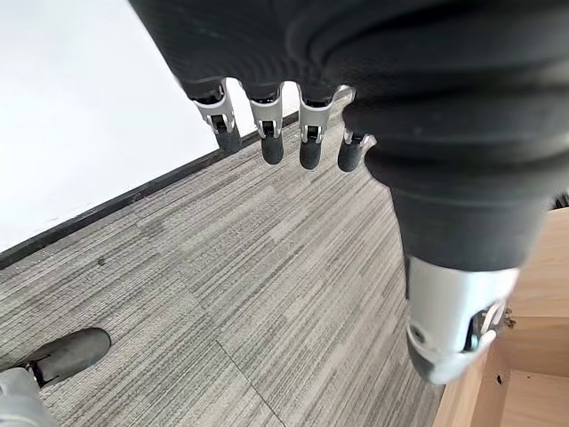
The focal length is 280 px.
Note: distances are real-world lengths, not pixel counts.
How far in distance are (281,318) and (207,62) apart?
675 mm

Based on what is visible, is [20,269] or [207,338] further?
[207,338]

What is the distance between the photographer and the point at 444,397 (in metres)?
1.004

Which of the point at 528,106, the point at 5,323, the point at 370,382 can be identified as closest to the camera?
the point at 528,106

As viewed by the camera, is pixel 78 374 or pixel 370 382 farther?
pixel 370 382

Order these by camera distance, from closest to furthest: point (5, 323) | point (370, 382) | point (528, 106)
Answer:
point (528, 106)
point (5, 323)
point (370, 382)

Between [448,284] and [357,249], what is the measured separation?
2.842ft

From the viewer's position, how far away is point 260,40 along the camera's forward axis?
0.063 metres

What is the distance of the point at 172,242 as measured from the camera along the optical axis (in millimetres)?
594

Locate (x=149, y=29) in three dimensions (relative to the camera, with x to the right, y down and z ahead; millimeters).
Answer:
(-35, -50, 69)

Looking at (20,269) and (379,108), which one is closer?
(379,108)

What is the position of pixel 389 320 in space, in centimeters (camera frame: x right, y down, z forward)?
(33.1, 30.6, 93.2)

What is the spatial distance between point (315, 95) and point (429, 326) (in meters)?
0.110

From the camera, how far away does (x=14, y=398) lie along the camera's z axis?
349mm

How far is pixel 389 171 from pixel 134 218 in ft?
1.996

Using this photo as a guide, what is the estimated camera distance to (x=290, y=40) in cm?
6.1

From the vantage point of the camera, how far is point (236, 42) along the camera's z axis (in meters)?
0.065

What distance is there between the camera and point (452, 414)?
0.940m

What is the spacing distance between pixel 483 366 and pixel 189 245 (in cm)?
122.3

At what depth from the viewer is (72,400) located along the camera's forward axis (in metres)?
0.464

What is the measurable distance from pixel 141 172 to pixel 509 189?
565 millimetres

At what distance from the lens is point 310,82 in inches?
2.91

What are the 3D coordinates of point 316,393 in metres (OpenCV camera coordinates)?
(0.067, 0.415, 0.706)
